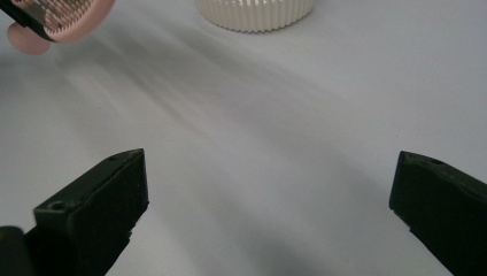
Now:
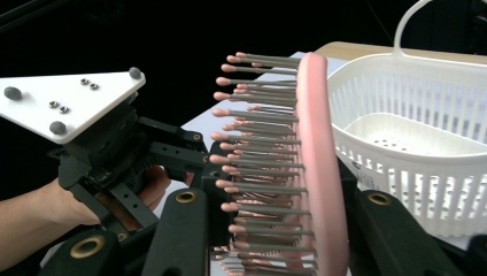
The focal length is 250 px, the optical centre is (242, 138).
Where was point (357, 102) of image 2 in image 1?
out of view
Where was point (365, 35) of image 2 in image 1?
out of view
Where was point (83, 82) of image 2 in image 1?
out of view
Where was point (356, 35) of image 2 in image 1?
out of view
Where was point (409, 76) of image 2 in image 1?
out of view
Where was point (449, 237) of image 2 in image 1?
[265, 31]
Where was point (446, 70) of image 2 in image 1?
out of view
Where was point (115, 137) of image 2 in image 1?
out of view
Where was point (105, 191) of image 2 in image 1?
out of view
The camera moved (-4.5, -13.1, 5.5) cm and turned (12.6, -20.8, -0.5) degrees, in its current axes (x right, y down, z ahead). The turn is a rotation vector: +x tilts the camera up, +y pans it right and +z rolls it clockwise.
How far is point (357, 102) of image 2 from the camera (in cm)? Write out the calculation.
In image 1: out of view, so can't triangulate
Depth ≈ 27.7 cm
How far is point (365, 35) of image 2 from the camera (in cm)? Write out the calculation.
In image 1: out of view, so can't triangulate
Depth ≈ 125.3 cm
